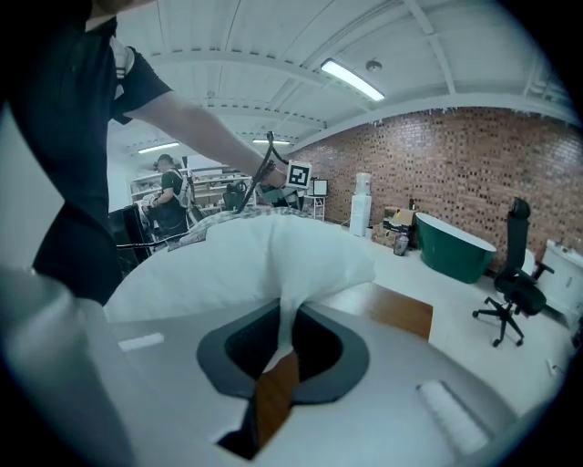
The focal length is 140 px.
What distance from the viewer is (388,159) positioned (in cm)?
216.7

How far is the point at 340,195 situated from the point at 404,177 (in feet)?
5.189

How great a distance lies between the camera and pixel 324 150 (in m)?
3.599

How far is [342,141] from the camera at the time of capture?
3.050 m

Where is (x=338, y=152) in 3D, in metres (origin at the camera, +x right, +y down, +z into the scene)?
(1.284, -2.031, 3.199)

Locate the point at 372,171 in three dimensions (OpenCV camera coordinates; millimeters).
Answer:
(1745, -1263, 2519)

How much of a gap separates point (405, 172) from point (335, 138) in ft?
6.847

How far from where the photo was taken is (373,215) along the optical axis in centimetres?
261.6

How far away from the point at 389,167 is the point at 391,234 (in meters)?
1.320

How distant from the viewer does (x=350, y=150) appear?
2894mm

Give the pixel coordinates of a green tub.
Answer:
[451, 246]

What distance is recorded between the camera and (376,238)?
227.7 cm

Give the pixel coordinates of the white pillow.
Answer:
[246,255]

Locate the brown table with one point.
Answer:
[396,309]

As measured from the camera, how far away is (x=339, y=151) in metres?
3.171

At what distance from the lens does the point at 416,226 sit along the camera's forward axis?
187.7 cm
